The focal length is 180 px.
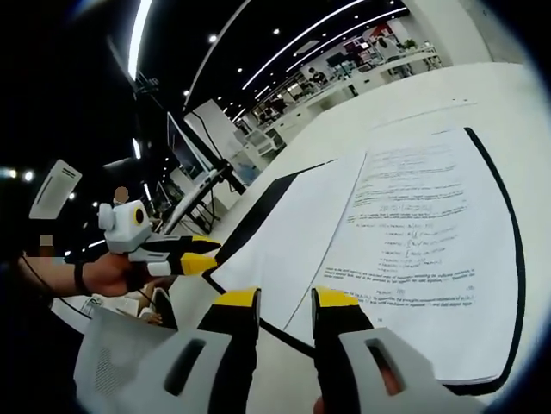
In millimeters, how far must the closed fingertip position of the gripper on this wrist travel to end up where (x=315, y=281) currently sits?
48

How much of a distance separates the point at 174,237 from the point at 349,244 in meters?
0.268

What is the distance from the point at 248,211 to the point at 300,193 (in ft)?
0.591

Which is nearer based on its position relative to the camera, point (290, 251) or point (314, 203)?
point (290, 251)

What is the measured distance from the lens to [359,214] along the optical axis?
0.192 metres

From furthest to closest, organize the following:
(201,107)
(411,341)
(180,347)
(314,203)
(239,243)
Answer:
(201,107) > (239,243) > (314,203) > (411,341) > (180,347)

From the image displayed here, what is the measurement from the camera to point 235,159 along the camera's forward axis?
415.0 centimetres

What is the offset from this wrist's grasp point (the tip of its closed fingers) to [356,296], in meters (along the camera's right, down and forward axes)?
(0.055, 0.005, -0.002)

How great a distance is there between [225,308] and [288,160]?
21.61 inches

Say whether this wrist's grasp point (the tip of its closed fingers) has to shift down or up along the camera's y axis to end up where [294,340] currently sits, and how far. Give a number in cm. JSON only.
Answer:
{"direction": "down", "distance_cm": 5.5}

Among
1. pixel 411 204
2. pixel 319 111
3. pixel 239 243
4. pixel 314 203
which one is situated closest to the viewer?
pixel 411 204

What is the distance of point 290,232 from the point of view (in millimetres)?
261

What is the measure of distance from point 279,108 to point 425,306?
5.327 m

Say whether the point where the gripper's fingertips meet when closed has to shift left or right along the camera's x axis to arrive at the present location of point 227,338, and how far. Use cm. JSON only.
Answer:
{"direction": "left", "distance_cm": 2.6}

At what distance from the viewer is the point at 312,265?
0.599 feet

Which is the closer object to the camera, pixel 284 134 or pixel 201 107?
pixel 284 134

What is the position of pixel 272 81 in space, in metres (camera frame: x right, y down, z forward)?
(-0.312, -4.101, 4.711)

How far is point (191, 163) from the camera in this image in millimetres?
560

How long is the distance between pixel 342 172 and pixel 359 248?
0.558ft

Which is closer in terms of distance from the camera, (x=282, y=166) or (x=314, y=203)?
(x=314, y=203)

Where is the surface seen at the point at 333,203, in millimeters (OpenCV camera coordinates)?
(70, -10, 242)

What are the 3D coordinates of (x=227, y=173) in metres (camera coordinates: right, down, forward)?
(-0.207, -0.142, 0.661)

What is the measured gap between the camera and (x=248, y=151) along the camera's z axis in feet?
11.482

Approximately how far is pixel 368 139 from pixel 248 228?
0.322m

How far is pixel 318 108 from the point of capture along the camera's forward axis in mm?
2515

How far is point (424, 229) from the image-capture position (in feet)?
0.393

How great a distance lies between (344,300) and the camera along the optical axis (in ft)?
0.289
